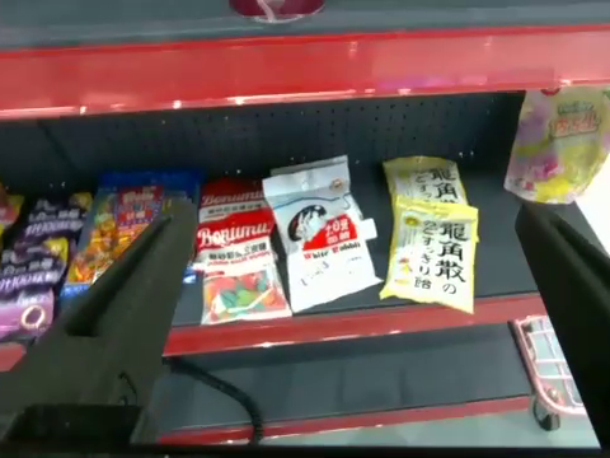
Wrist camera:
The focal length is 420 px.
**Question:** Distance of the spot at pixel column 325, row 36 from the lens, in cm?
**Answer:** 26.5 centimetres from the camera.

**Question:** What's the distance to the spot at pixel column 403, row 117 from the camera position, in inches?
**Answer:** The spot at pixel column 403, row 117 sits about 27.4 inches away.

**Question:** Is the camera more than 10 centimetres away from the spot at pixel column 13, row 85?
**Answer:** Yep

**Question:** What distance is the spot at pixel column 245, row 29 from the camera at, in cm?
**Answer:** About 26.4 centimetres from the camera.

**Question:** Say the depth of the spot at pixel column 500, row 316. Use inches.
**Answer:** 24.4 inches, roughly.

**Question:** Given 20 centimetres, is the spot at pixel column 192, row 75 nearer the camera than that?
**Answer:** Nope

